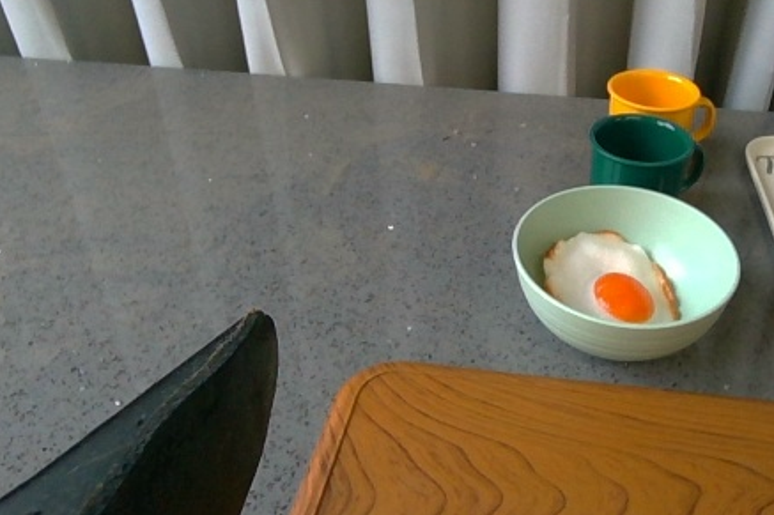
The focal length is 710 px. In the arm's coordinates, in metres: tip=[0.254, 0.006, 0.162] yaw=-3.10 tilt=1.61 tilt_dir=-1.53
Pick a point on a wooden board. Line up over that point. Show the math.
Wooden board: at (459, 484)
Going straight down, the gripper lands: below the picture
Offset right in the picture ≈ -0.016 m
Offset up in the picture ≈ 0.146 m
Picture right, in the arm's axes = (cos(yaw), sin(yaw)) = (cos(-3.10), sin(-3.10)) = (-0.999, -0.042)
Picture up, in the arm's axes = (-sin(yaw), cos(yaw)) = (0.042, -0.999)
Move = offset right · picture right + offset up · picture up = -0.016 · (-0.999, -0.042) + 0.146 · (0.042, -0.999) = (0.022, -0.145) m
New position = tip + move = (0.254, 0.006) + (0.022, -0.145) = (0.276, -0.139) m
Distance to move = √(0.022² + (-0.145)²) = 0.147 m
Lined up before the move (within 0.02 m)? 0.147 ≥ 0.02, so no
